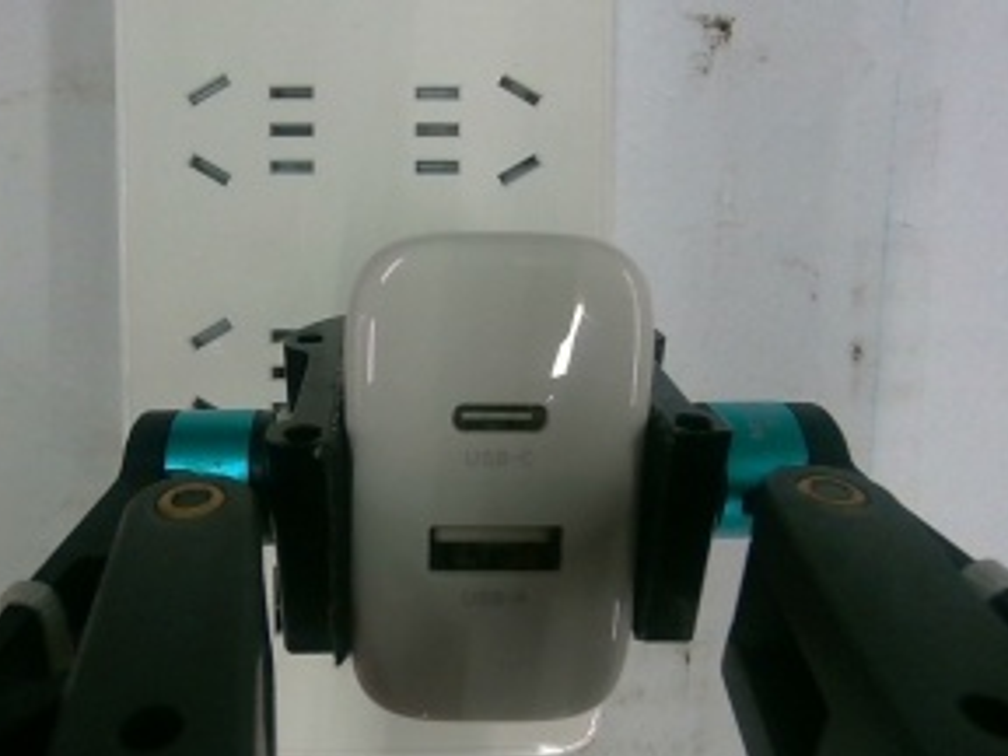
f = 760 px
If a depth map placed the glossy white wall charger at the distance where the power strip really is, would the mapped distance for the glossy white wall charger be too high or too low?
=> too high
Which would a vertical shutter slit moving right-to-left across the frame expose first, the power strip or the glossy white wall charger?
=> the glossy white wall charger
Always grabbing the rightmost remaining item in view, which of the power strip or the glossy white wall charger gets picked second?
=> the power strip
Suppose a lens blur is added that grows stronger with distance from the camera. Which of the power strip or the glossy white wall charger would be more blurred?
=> the power strip
